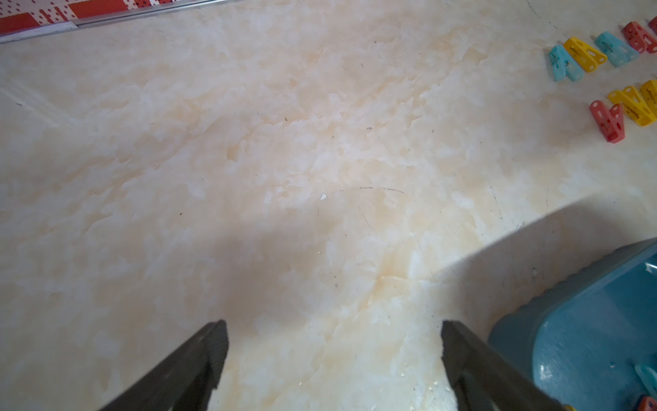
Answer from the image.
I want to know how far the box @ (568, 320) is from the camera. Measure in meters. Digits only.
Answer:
0.21
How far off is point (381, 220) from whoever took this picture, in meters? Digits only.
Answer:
0.23
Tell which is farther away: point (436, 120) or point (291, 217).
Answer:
point (436, 120)
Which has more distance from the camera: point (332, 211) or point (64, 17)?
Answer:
point (64, 17)
